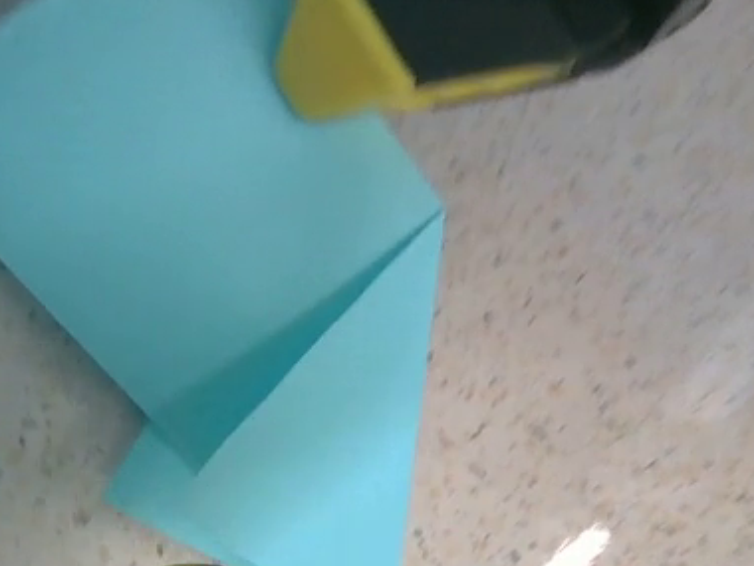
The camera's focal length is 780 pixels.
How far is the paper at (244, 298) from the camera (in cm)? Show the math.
Actual size ≈ 9.0 cm
Opposite edges: (120, 384), (422, 178)
Size in pixels = √((422 − 120)² + (384 − 178)²) = 366 px
Distance from the camera = focal length × actual size ÷ size in pixels = 780 × 9.0 ÷ 366 = 19.2 cm
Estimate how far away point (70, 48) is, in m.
0.18
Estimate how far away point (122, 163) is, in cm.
18.4
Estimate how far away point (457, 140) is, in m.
0.28
